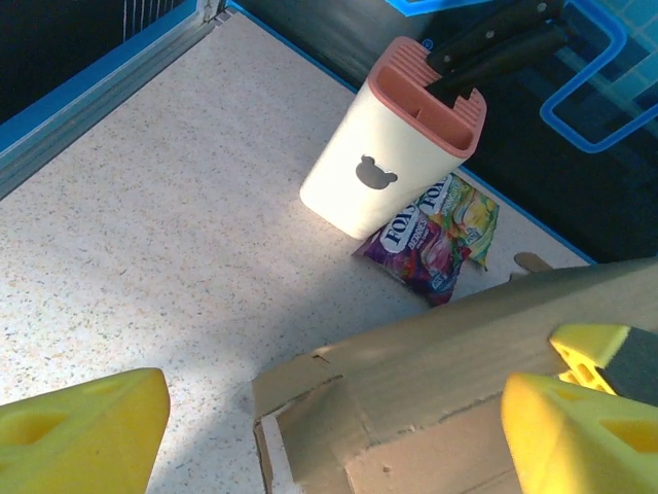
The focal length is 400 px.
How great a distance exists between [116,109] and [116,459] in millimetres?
504

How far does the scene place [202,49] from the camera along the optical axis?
0.583 metres

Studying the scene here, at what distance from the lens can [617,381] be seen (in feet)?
0.682

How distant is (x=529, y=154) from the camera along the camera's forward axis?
69.8 cm

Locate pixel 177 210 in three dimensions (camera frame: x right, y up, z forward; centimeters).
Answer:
(-17.3, 4.1, 45.7)

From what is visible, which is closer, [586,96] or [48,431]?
[48,431]

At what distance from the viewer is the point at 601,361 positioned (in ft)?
0.703

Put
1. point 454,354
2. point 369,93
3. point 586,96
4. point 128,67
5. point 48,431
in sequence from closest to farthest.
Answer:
point 48,431
point 454,354
point 369,93
point 128,67
point 586,96

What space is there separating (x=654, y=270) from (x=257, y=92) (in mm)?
522

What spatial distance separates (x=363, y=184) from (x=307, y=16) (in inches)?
14.53

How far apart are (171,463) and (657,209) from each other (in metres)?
0.829

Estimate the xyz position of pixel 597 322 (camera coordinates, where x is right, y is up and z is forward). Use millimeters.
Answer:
(178, -50, 262)

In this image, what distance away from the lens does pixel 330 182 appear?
19.16 inches

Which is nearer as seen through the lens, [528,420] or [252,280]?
[528,420]

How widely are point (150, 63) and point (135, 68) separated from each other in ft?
0.080

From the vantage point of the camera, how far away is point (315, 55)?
70.1cm

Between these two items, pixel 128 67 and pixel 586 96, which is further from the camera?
pixel 586 96

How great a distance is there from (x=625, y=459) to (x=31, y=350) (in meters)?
0.418

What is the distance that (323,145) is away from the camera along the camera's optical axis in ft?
1.981

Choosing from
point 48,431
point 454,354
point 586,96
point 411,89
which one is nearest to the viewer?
point 48,431

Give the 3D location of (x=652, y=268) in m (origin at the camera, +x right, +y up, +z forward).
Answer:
(0.233, -0.016, 0.286)

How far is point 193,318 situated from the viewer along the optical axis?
1.355ft

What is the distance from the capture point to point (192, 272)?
1.424ft
